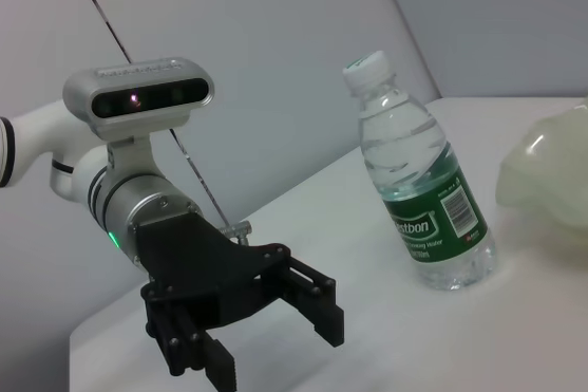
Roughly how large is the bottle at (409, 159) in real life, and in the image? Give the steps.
Real size ≈ 18.0 cm
Edges: (360, 59), (471, 283)
Size in pixels = √((471 - 360)² + (283 - 59)²) = 250 px
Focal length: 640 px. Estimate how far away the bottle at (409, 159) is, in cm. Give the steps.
Distance from the camera = focal length × real size / size in pixels = 640 × 18.0 / 250 = 46.1 cm
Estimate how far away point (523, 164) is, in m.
0.487
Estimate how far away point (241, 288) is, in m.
0.341
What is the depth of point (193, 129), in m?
0.866
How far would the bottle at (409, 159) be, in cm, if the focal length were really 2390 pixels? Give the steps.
Distance from the camera = focal length × real size / size in pixels = 2390 × 18.0 / 250 = 172.1 cm
